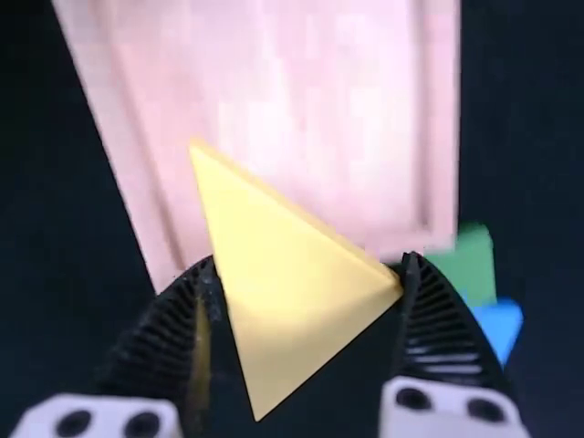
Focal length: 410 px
**Question:** I need to know which is nearer the camera, the yellow triangle at (287, 293) or the tray at (274, 110).
**Answer:** The yellow triangle.

**Question:** Using depth, how far is point (486, 213) from the tray at (274, 110)?
**Answer:** 0.110 m.

**Question:** Between point (150, 92) and the yellow triangle at (287, 293), what's the distance?
**Answer:** 0.080 m.

**Question:** Compute the depth difference, point (65, 308) minus point (90, 405).
**Answer:** 0.094 m.

**Question:** What's the camera's distance to point (486, 213)?
**Answer:** 0.190 m.

**Question:** Estimate the real-world distance between point (90, 405) and point (65, 308).
**Answer:** 0.109 m.

**Question:** Point (480, 381) closer than 0.04 m to the lens?
**Answer:** No.

**Question:** the camera and point (335, 196) less than 0.35 m apart?
**Answer:** Yes.

